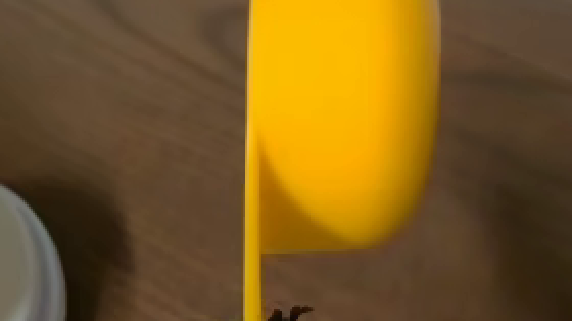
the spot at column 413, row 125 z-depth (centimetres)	10.2
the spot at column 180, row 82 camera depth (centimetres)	36.5
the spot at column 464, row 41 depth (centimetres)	37.3
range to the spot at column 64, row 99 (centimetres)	36.2
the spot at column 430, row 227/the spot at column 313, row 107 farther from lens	spot at column 430, row 227
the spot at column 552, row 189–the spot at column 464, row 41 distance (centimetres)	10.1
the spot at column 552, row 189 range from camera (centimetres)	31.5
